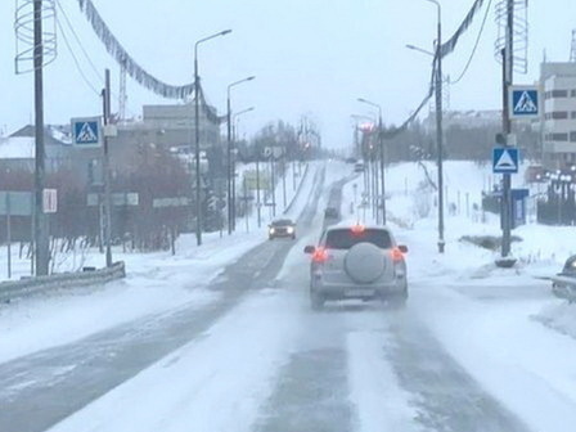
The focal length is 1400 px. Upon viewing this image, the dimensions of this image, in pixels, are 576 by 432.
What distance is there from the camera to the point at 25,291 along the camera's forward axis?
29310mm

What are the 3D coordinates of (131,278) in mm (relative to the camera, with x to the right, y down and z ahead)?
(-4861, 1943, 43717)

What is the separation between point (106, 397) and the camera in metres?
14.3

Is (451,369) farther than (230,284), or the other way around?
(230,284)

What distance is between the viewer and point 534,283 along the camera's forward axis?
36.7 m

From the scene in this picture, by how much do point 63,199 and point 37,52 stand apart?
28135 millimetres

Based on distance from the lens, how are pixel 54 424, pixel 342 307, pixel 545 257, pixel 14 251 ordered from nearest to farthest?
pixel 54 424, pixel 342 307, pixel 545 257, pixel 14 251

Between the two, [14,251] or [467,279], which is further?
[14,251]

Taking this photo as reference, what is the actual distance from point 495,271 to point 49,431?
1171 inches

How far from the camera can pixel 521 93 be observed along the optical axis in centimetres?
3518

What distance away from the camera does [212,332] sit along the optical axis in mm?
22939

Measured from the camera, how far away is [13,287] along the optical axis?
2830 cm

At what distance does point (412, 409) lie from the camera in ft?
43.2

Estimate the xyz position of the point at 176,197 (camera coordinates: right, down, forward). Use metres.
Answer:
(-5.44, -0.91, 68.75)

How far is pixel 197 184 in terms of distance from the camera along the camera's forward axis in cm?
6779

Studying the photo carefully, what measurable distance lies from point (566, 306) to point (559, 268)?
16667 mm

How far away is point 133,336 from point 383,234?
7.67 metres

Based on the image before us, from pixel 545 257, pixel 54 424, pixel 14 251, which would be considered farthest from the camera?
pixel 14 251

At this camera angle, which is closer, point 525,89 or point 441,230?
point 525,89

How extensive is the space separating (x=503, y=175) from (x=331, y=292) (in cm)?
1103

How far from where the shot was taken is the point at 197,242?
7220 centimetres

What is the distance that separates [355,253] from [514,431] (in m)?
15.9

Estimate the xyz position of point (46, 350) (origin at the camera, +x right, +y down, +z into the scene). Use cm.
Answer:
(-350, 195, 2039)
